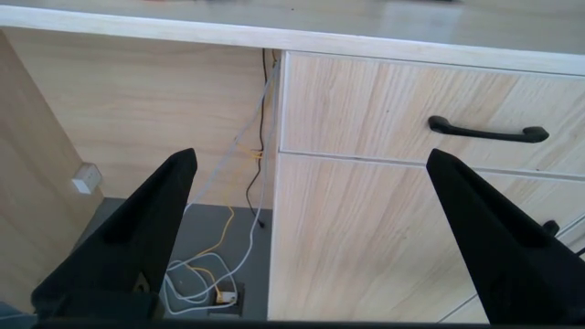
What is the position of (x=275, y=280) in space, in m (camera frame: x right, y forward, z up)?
(-0.038, 0.669, -0.214)

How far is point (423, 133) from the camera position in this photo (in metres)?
0.34

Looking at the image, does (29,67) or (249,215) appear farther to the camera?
(249,215)

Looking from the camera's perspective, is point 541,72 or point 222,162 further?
point 222,162

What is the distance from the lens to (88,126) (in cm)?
104.3

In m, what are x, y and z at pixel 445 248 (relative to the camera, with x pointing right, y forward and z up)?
(0.260, 0.539, -0.116)

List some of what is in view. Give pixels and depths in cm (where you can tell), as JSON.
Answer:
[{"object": "curved black drawer handle", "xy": [488, 134], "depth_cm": 32.3}, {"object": "loose cable", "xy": [251, 238]}]

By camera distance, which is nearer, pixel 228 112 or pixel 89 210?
pixel 228 112

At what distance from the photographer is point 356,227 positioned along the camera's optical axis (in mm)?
496

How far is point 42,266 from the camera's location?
40.77 inches

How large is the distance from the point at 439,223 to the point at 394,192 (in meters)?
0.11

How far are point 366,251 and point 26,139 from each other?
101.7 centimetres

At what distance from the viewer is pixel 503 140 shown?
1.076ft

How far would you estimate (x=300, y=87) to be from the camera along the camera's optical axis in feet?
0.98

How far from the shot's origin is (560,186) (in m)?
0.41

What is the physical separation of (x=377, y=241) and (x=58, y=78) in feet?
3.30

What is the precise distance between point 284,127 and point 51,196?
1054 millimetres

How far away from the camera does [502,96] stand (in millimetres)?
302
